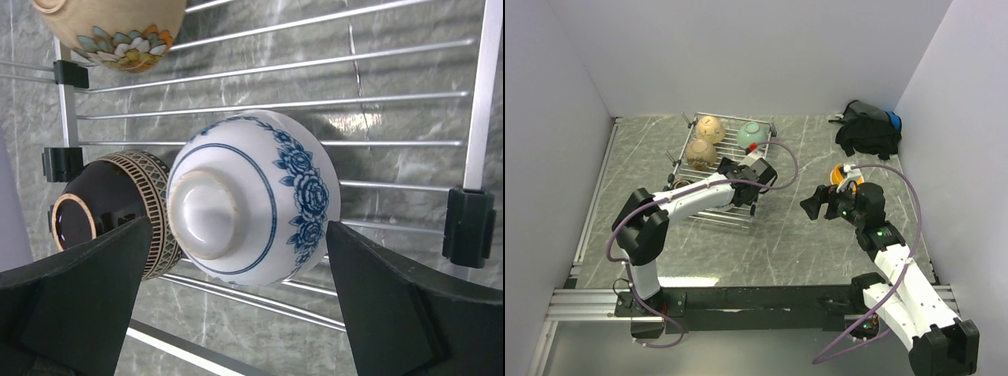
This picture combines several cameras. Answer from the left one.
Quick check: fingertips to the dark brown bowl near (110, 211), along the approach axis, how far? I need it in m. No need to be exact.
0.04 m
Is the robot's tool lined up with the dark brown bowl near (110, 211), allowing 0.046 m of error?
1. Yes 2. No
2
